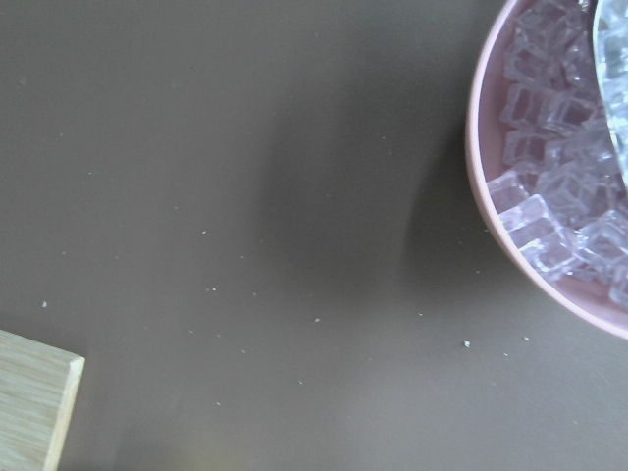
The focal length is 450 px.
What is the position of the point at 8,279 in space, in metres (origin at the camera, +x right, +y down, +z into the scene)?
(-0.221, 0.033, 0.326)

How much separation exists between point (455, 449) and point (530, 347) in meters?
0.083

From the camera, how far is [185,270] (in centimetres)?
31.5

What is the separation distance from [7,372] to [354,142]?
11.15 inches

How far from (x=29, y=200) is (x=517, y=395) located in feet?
1.189

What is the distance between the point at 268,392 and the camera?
0.309 metres

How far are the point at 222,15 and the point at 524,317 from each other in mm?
289

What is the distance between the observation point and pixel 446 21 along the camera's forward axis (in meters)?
0.302

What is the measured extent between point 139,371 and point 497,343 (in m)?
0.244

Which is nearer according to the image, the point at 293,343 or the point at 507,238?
the point at 507,238

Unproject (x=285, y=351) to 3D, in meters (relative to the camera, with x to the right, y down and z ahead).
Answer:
(-0.020, 0.080, 0.308)

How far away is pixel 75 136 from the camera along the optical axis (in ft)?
1.062

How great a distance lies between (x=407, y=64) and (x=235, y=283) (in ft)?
0.617

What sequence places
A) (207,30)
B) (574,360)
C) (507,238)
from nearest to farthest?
(507,238)
(574,360)
(207,30)

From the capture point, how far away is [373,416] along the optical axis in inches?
11.91

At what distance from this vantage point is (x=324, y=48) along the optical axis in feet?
1.013

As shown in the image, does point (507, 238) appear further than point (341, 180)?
No

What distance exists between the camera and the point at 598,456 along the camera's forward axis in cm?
29.0

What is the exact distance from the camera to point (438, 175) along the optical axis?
30.1 cm

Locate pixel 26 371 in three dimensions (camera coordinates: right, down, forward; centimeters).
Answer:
(-19.6, 9.3, 30.7)

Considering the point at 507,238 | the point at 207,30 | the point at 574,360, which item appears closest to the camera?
the point at 507,238

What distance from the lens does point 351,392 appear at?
304 millimetres
